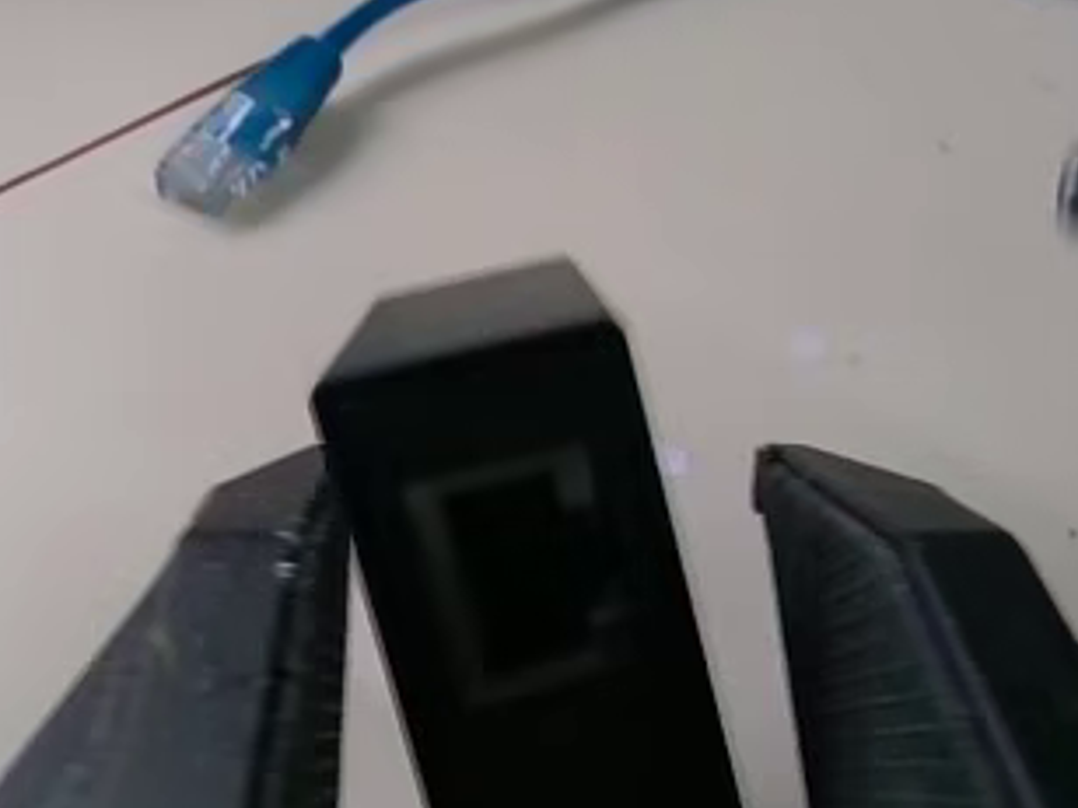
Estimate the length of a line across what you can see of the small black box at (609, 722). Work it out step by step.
True span ~ 2.0 cm
Edges: (418, 770), (713, 696)
Apparent span = sqrt((713 - 418)**2 + (770 - 696)**2) = 304 px
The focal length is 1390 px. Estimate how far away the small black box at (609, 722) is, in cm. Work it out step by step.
Distance from the camera = focal length * true span / apparent span = 1390 * 2.0 / 304 = 9.1 cm
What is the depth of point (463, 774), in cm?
9.2
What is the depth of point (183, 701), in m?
0.069
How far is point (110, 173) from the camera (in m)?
0.225
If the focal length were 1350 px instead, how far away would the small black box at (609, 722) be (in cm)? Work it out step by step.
Distance from the camera = focal length * true span / apparent span = 1350 * 2.0 / 304 = 8.9 cm
